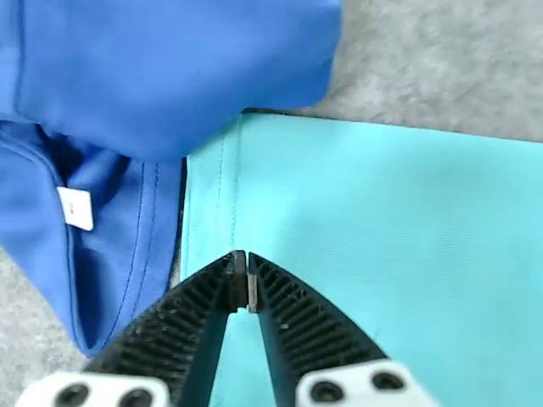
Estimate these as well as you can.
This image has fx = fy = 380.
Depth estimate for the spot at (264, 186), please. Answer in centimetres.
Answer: ~16.4 cm
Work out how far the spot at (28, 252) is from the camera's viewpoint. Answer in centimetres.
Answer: ~15.1 cm
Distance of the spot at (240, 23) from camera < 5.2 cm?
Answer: nope
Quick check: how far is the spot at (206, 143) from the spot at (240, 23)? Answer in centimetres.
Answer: ~6.4 cm
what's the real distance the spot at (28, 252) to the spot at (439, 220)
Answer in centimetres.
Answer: ~16.6 cm
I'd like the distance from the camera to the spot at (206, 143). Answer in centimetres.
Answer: ~15.9 cm
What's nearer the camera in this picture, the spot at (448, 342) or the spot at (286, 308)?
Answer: the spot at (286, 308)
